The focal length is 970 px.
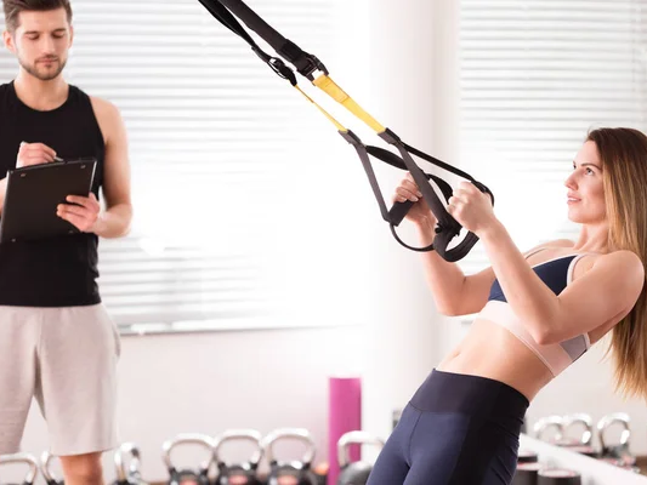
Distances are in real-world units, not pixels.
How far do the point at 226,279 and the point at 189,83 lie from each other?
0.86 meters

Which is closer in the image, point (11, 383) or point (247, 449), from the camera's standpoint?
point (11, 383)

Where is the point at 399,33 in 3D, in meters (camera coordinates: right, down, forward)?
(0.30, -0.81, 3.77)

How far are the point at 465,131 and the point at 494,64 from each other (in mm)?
301

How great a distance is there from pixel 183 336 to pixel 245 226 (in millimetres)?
540

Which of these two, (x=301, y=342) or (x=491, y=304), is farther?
(x=301, y=342)

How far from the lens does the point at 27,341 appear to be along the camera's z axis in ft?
8.38

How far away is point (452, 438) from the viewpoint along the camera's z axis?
5.98 feet

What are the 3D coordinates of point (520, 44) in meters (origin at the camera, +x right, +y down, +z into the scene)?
(0.65, -0.66, 3.24)

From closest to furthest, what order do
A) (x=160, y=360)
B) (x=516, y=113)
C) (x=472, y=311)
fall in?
(x=472, y=311) < (x=516, y=113) < (x=160, y=360)

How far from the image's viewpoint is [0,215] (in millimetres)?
2556

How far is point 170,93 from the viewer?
4131mm

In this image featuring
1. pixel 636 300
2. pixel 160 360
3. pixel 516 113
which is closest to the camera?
pixel 636 300

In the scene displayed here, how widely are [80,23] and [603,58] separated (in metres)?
2.18

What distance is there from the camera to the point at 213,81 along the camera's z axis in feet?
13.7

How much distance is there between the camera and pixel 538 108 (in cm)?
320

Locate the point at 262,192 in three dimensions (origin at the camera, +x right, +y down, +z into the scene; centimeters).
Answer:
(-26, -22, 423)

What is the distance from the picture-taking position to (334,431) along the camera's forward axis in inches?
159

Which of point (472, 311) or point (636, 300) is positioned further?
point (472, 311)

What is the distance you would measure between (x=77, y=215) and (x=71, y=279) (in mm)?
202

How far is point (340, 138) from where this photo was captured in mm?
4340

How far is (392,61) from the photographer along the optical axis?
149 inches

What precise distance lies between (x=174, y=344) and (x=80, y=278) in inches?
59.8
